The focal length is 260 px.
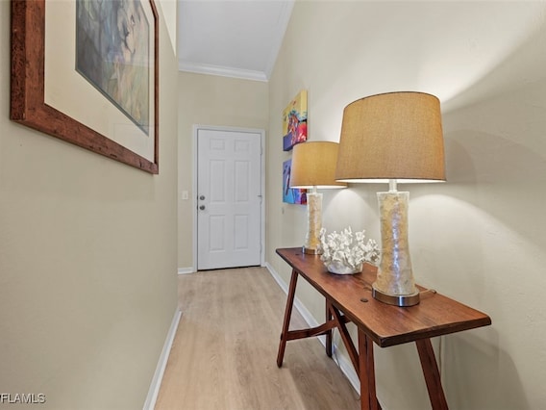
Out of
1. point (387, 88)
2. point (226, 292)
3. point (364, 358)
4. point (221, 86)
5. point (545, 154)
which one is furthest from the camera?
point (221, 86)

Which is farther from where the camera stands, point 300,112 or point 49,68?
point 300,112

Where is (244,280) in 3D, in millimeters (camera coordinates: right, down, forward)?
(-344, 947, 3252)

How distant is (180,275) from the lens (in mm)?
3452

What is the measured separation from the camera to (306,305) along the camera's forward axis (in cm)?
225

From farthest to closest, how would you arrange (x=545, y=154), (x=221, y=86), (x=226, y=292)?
(x=221, y=86), (x=226, y=292), (x=545, y=154)

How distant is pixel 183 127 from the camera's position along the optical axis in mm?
3529

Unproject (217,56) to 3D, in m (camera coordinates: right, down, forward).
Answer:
(-0.70, -1.92, 3.38)

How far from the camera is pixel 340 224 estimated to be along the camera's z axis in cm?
168

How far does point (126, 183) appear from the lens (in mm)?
1033

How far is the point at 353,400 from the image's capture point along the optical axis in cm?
135

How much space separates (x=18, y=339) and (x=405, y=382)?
1290 millimetres

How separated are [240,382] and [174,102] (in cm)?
204

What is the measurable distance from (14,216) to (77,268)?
0.25 metres

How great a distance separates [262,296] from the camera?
2.74 meters

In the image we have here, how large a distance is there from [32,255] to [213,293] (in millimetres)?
2494

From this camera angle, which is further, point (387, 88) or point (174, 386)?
point (174, 386)

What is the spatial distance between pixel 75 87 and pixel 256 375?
1.64 m

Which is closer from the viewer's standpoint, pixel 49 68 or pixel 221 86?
pixel 49 68

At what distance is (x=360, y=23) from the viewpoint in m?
1.41

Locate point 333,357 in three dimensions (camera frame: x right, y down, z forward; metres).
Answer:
(0.41, 1.02, 1.70)

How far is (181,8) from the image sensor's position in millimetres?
2616

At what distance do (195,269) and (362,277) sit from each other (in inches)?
116
